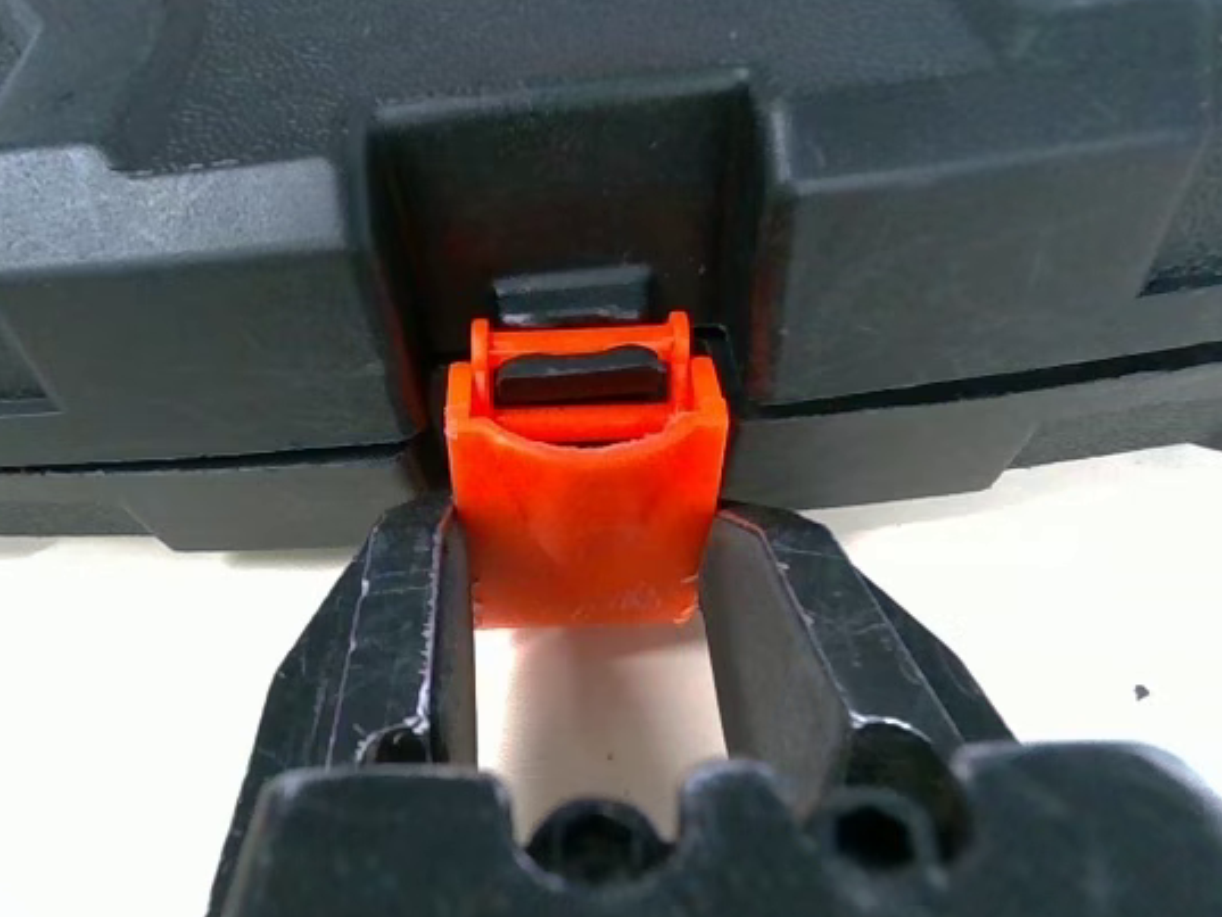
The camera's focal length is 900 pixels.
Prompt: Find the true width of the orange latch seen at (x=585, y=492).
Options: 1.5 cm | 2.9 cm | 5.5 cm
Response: 2.9 cm

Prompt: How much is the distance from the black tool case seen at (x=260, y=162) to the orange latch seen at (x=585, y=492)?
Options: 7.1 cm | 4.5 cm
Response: 4.5 cm

